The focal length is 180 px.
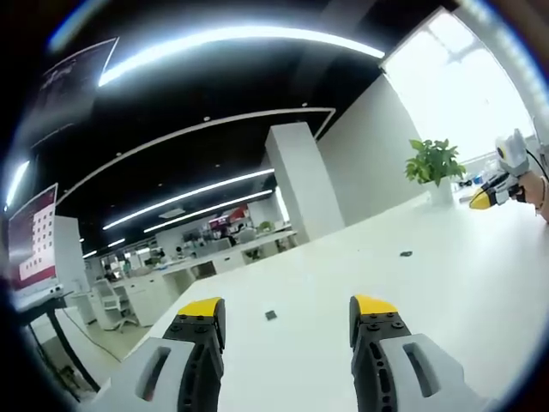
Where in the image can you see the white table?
(447, 283)

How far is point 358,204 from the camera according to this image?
2984 millimetres

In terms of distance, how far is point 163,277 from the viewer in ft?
6.250

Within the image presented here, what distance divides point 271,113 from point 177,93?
136.4cm

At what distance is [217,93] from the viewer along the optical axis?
5.540 feet

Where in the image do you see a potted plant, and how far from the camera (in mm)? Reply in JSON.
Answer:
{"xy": [434, 163], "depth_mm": 614}

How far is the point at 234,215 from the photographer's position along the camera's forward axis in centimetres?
452.8

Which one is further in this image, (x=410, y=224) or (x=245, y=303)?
(x=410, y=224)

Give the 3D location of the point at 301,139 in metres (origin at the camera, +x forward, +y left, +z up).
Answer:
(2.707, -0.298, 1.209)

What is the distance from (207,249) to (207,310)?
3.844 metres

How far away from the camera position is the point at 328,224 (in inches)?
105.86

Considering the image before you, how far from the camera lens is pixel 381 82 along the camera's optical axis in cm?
163.8

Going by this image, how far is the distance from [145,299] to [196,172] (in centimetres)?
258.1

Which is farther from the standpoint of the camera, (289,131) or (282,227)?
(282,227)

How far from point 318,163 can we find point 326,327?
2728 mm

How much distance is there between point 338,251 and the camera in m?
0.646

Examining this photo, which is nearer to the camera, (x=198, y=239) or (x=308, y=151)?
(x=308, y=151)

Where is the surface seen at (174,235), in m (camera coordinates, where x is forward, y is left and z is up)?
(4.303, 2.946, -0.546)

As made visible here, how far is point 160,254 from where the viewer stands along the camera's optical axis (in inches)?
157.61
